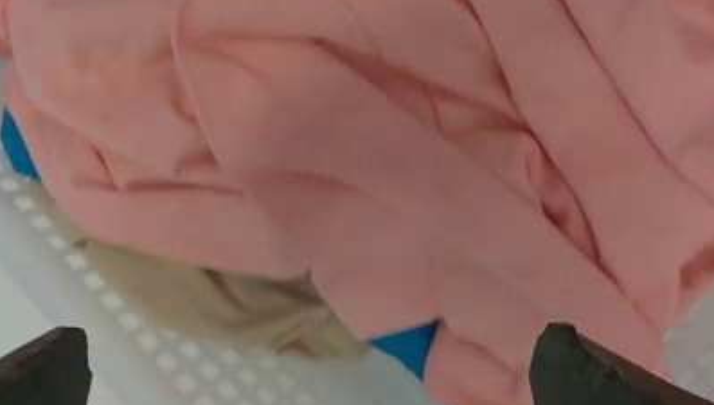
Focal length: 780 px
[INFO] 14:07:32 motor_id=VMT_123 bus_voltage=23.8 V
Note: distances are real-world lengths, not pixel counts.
how far away is the spot at (403, 60) from the spot at (191, 267)
Looks like 10.3 centimetres.
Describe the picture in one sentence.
A large crumpled pink cloth lies over beige and blue material in a white perforated basket, with dark gripper tips at the lower edge.
distance the spot at (529, 211) and the pink t-shirt seen at (488, 44)
It comes to 5.3 centimetres.
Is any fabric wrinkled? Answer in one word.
Yes
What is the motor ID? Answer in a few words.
VMT_123
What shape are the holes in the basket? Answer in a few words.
Small rounded squares
What's the camera's distance to the pink t-shirt seen at (488, 44)?
The depth is 24.1 centimetres.
